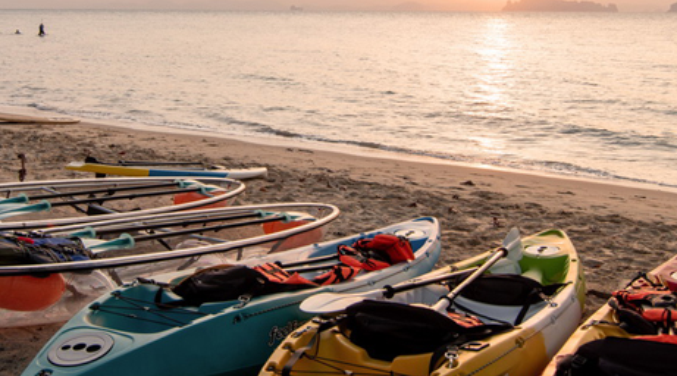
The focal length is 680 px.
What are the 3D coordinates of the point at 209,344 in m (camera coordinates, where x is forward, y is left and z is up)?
(3.78, 0.72, -0.87)

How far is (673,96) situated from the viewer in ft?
78.5

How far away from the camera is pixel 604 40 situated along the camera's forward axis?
6543 centimetres

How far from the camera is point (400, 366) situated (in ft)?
11.5

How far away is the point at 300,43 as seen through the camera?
57004mm

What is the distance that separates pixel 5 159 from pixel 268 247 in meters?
5.60

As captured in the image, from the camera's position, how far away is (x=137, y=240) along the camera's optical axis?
5467mm

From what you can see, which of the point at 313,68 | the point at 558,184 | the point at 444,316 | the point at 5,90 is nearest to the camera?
the point at 444,316

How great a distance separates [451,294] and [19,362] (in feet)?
8.95

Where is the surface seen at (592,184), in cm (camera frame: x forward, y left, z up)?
(1151, -413, 7)

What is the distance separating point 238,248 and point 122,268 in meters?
0.93

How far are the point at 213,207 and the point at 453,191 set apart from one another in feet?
12.8

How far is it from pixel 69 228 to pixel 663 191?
9.31 meters

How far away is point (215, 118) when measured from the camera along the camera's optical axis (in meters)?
18.6

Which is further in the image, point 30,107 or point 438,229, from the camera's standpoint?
point 30,107

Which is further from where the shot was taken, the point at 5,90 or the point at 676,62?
the point at 676,62

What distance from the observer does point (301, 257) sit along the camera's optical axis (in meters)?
5.54

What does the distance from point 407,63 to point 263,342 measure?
35632mm

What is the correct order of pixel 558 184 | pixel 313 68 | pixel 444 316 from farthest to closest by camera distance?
pixel 313 68, pixel 558 184, pixel 444 316

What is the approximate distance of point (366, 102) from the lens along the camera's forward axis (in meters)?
22.2

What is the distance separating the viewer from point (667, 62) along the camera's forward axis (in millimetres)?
38435

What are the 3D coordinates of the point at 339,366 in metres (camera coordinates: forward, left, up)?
(3.62, 0.00, -0.93)

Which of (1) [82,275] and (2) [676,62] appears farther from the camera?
(2) [676,62]
